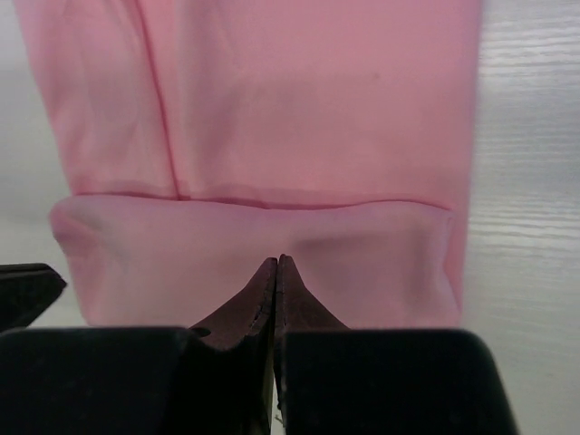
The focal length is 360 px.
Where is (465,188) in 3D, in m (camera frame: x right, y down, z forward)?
(0.078, -0.014, 0.160)

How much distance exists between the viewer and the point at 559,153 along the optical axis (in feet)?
0.48

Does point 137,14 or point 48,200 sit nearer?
point 137,14

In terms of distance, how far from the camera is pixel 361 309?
0.18 meters

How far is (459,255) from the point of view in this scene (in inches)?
6.68

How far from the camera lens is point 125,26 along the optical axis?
178 millimetres

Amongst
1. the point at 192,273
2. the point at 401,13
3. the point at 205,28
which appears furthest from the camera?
the point at 192,273

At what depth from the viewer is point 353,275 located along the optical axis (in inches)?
7.10

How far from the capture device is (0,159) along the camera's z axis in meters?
0.24

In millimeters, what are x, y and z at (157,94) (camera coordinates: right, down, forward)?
(-71, -66, 188)

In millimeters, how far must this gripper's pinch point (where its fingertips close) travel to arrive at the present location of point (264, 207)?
49

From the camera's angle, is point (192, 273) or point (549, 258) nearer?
point (549, 258)

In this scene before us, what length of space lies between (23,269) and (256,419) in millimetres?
141

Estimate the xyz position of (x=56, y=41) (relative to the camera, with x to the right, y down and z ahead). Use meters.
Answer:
(-0.129, -0.098, 0.193)

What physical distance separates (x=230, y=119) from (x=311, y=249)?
0.251 feet

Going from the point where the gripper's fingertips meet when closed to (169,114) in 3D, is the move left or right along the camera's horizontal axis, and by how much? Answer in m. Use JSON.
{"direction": "left", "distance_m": 0.060}

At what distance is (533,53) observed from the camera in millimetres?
137

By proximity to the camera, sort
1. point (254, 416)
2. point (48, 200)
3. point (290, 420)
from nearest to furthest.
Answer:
1. point (290, 420)
2. point (254, 416)
3. point (48, 200)

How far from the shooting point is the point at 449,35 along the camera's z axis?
0.14 m

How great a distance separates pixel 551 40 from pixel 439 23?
0.136 feet

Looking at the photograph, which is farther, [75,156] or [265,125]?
[75,156]

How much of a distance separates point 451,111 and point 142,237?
6.74 inches

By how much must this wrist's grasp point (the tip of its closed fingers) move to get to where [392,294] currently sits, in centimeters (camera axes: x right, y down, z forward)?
(5.5, 1.8, 2.7)

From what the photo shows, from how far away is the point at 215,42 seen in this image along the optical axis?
168mm

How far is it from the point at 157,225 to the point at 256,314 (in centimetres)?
13.3

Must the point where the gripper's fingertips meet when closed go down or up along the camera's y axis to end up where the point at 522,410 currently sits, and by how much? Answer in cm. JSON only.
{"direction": "down", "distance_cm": 8.1}

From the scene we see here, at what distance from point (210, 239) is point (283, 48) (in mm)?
101
